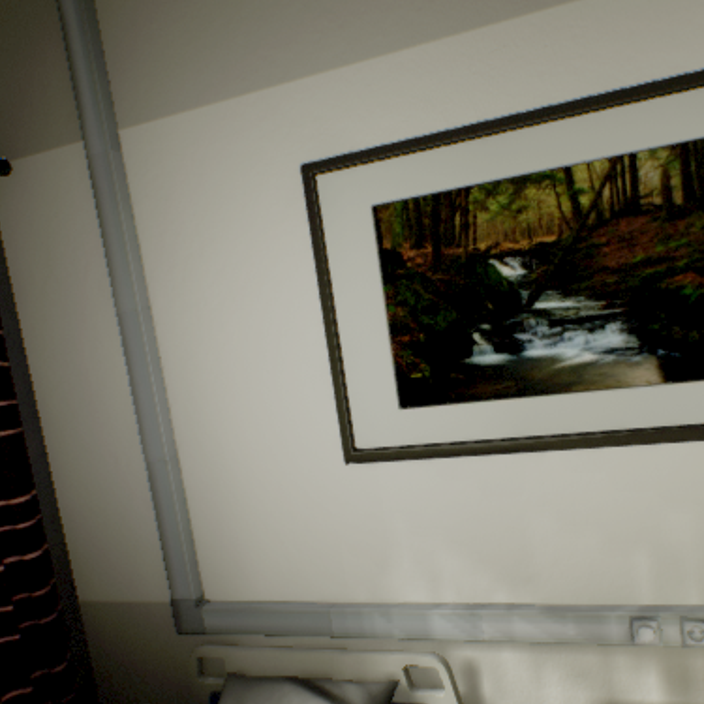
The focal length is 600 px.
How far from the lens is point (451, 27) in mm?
1674

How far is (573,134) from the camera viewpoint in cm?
154

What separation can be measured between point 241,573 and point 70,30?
181 cm

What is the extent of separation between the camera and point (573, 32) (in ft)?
5.04

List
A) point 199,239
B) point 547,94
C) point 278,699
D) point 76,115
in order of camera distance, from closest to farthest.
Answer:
point 547,94, point 278,699, point 199,239, point 76,115

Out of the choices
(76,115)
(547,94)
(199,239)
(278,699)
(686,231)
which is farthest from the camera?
(76,115)

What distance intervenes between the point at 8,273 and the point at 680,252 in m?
2.24

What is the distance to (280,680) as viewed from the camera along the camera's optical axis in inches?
71.7

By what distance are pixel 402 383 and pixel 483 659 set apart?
0.89m

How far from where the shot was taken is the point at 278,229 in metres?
1.93

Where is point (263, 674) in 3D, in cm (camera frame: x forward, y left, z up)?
(198, 29, -108)

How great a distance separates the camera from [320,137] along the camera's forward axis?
1857 mm

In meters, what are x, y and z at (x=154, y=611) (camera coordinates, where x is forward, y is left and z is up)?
(2.25, 0.71, -0.96)

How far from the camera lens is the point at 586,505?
5.14 ft

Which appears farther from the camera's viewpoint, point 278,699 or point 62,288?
point 62,288

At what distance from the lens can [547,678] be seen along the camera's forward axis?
64.4 inches

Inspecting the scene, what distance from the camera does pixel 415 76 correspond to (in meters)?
1.72

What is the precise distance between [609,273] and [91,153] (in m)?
1.66

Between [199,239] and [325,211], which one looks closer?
[325,211]

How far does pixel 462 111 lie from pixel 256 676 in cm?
182

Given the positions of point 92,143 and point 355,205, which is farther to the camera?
point 92,143

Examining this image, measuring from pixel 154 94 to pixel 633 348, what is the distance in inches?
65.1

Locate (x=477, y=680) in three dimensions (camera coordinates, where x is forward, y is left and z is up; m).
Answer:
(1.73, -0.39, -1.02)
